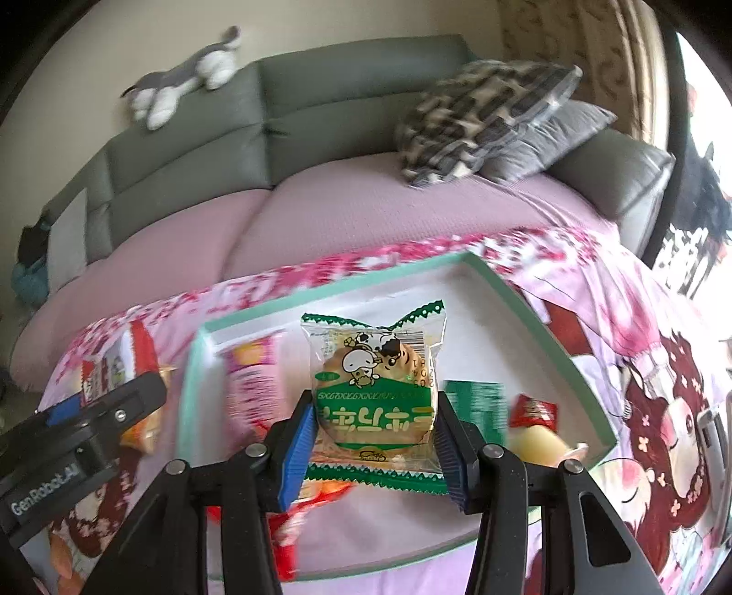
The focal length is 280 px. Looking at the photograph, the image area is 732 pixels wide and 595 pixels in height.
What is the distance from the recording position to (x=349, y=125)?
717 mm

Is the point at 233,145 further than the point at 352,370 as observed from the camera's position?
Yes

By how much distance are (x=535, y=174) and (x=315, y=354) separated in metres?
0.622

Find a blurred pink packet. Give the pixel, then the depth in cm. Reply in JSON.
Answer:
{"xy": [251, 380], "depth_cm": 18.7}

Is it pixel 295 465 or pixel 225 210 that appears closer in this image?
pixel 295 465

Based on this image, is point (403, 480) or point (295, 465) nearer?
point (295, 465)

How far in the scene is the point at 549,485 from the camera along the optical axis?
6.0 centimetres

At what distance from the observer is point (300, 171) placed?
760mm

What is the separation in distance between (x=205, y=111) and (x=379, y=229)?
0.901 m

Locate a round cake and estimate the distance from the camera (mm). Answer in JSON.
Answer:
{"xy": [374, 396], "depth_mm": 101}

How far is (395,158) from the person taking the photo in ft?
2.086

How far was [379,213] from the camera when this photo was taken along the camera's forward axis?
416 millimetres

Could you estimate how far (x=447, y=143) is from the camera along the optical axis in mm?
420

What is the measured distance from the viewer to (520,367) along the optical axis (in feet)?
0.660

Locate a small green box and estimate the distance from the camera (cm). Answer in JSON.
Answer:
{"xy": [476, 404], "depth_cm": 16.3}

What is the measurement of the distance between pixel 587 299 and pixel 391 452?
0.284 m

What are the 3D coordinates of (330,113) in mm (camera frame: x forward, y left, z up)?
(710, 129, 669)

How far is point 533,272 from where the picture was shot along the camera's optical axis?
28.5cm

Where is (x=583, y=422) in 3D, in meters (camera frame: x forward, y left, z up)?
(0.149, -0.152, -0.071)

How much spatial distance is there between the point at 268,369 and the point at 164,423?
0.141 metres
